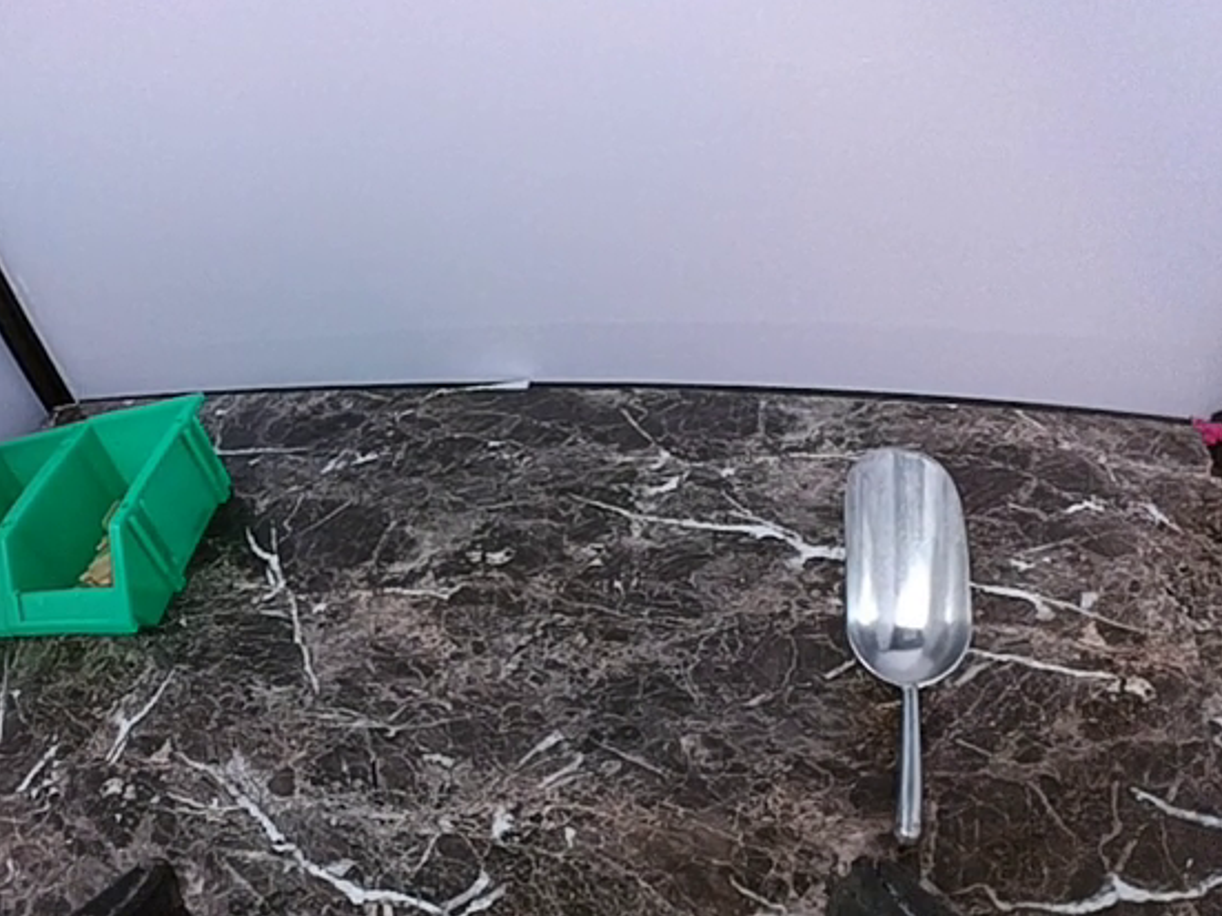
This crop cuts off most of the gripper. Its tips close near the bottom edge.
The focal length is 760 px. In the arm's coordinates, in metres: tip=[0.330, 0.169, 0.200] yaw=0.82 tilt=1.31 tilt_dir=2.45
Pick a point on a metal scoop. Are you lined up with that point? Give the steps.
Metal scoop: at (905, 526)
Going straight down, the gripper lands: below the picture
Error right in the picture: about 0.148 m
Error up in the picture: about 0.193 m
Picture right, in the arm's axes = (cos(yaw), sin(yaw)) = (cos(0.82), sin(0.82)) = (0.682, 0.731)
Picture up, in the arm's axes = (-sin(yaw), cos(yaw)) = (-0.731, 0.682)
Move = error right * picture right + error up * picture up = 0.148 * (0.682, 0.731) + 0.193 * (-0.731, 0.682) = (-0.040, 0.240) m
Target = tip + move = (0.330, 0.169) + (-0.040, 0.240) = (0.290, 0.409) m
Distance to move = sqrt((-0.040)^2 + 0.240^2) = 0.243 m
Lined up (within 0.02 m)? 0.243 >= 0.02, so no
